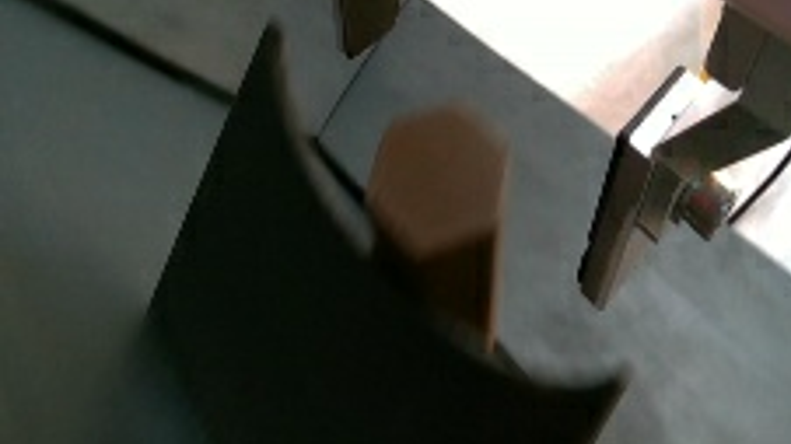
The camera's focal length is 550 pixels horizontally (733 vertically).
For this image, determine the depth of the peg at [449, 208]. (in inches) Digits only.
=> 4.6
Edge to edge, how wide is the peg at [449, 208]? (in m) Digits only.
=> 0.026
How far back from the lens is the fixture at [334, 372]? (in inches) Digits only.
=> 4.9
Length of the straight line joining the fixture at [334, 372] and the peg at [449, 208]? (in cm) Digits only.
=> 3.9
